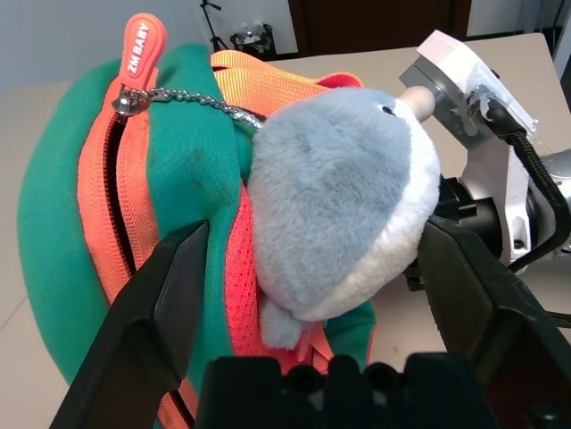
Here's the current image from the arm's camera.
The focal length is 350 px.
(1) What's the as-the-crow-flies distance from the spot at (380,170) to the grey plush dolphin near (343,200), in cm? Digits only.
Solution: 1.5
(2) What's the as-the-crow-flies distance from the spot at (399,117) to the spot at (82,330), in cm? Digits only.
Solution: 12.9
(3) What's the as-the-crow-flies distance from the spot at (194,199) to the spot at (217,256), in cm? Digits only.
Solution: 2.0
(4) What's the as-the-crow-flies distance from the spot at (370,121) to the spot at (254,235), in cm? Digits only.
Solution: 5.3
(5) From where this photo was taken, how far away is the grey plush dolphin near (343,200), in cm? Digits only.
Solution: 11.2
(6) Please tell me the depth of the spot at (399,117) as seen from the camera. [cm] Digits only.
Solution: 11.8
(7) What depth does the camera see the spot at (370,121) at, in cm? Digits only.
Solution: 11.5
